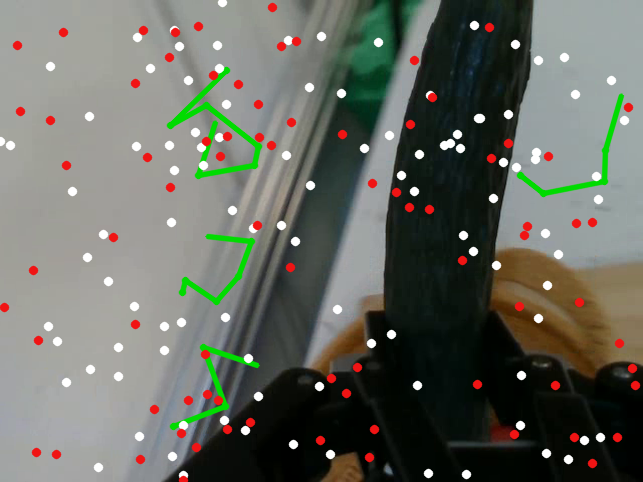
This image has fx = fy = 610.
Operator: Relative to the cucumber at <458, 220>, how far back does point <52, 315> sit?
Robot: My estimate is 0.449 m.
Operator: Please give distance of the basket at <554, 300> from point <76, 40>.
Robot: Looks like 0.506 m.
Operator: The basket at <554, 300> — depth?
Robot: Roughly 0.399 m.
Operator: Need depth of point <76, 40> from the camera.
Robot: I'd say 0.609 m.
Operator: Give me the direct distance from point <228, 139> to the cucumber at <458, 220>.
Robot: That's roughly 0.666 m.
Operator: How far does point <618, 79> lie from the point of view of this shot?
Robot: Point <618, 79> sits about 0.588 m away.
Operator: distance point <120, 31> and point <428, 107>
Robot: About 0.585 m, straight-line.
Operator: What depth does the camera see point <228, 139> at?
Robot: Close to 0.788 m.
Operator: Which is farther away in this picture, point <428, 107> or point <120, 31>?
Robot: Point <120, 31>, I'd say.
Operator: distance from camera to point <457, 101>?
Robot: 0.146 m.
